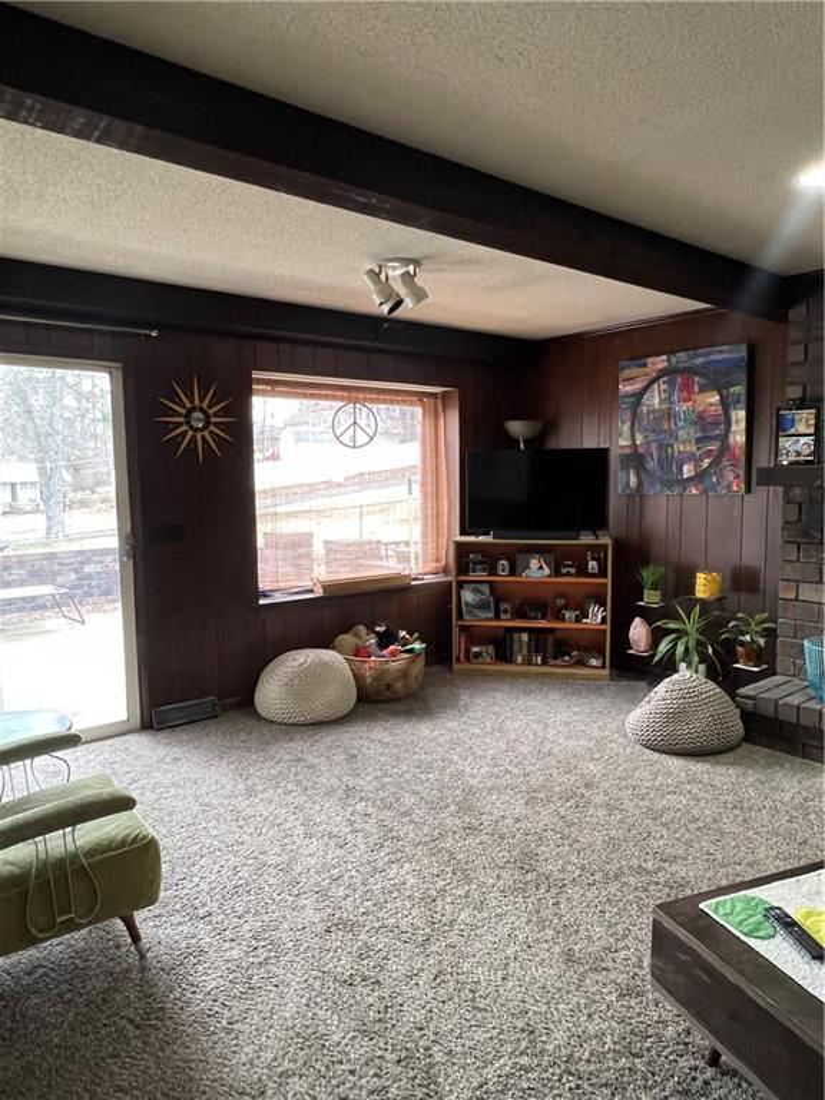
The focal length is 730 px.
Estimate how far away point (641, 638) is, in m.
4.691
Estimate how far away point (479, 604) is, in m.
5.168
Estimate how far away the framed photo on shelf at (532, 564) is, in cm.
512.9
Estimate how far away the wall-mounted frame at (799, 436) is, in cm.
380.7
